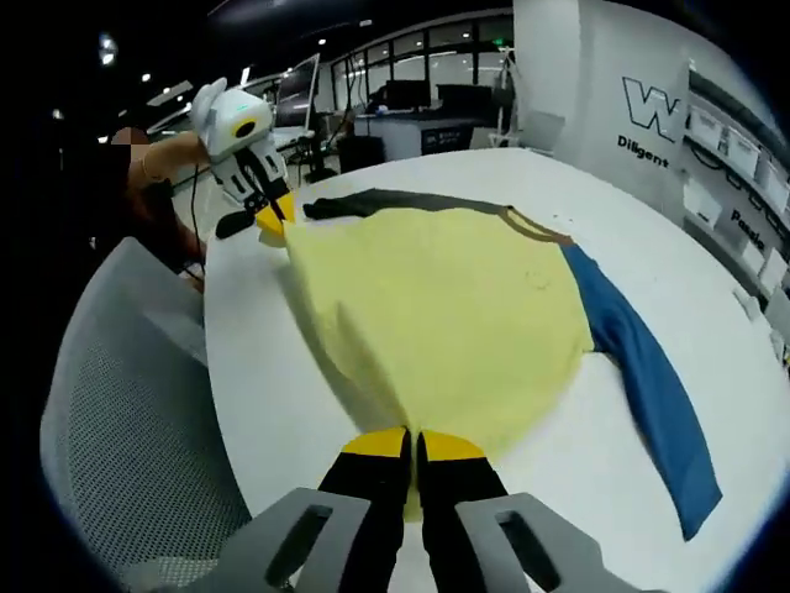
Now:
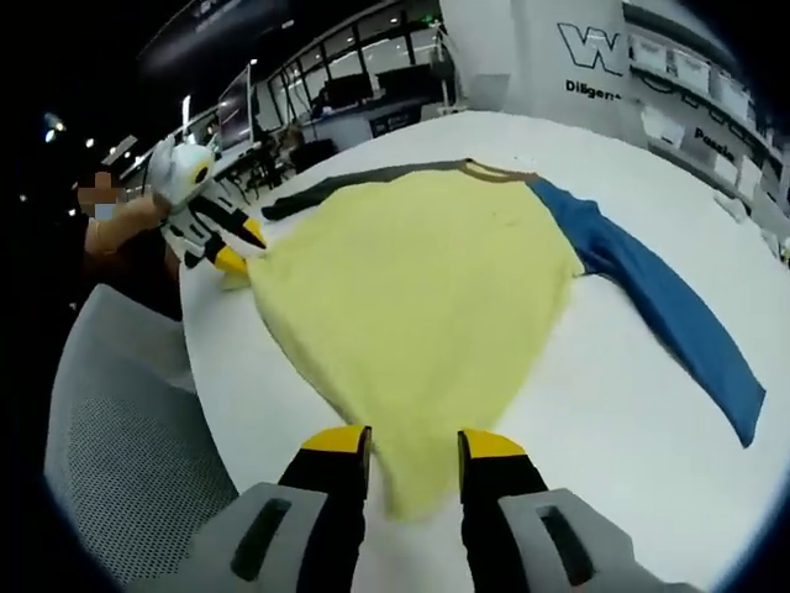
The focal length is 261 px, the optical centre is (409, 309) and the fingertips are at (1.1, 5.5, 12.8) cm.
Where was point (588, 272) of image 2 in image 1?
[596, 350]
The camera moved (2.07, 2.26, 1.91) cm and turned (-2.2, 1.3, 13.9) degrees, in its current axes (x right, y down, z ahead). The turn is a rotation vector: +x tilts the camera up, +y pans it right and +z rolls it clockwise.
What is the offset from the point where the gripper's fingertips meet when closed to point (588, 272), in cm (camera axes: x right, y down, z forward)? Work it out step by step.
Same point in image 1: (596, 350)
Lens distortion: too large to triangulate
Estimated depth ≈ 20.1 cm
Right of the camera ≈ 16.8 cm
Down from the camera ≈ -3.4 cm
From the fingertips = (right, down, depth) − fingertips = (16.8, -3.4, 20.1) − (1.1, 5.5, 12.8) = (15.7, -8.9, 7.3) cm
Between the fingers? no
